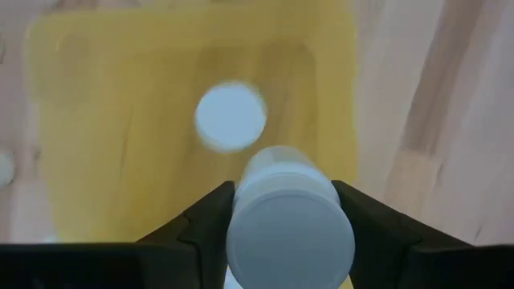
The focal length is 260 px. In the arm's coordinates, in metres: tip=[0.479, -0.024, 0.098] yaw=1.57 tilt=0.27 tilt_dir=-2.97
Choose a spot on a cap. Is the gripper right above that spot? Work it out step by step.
Cap: at (290, 233)
Going straight down, the gripper lands at: (283, 189)
Gap right in the image: about 0.000 m
Gap up in the image: about -0.003 m
Image right, in the arm's axes = (cos(yaw), sin(yaw)) = (cos(1.57), sin(1.57)) = (0.001, 1.000)
Image up, in the arm's axes = (-sin(yaw), cos(yaw)) = (-1.000, 0.001)
Move = gap right * image right + gap up * image up = 0.000 * (0.001, 1.000) + (-0.003) * (-1.000, 0.001) = (0.003, 0.000) m
Goal = tip + move = (0.479, -0.024) + (0.003, 0.000) = (0.482, -0.024) m
Length of the move = sqrt(0.003^2 + 0.000^2) = 0.003 m
Lined up (within 0.02 m)? 0.003 < 0.02, so yes
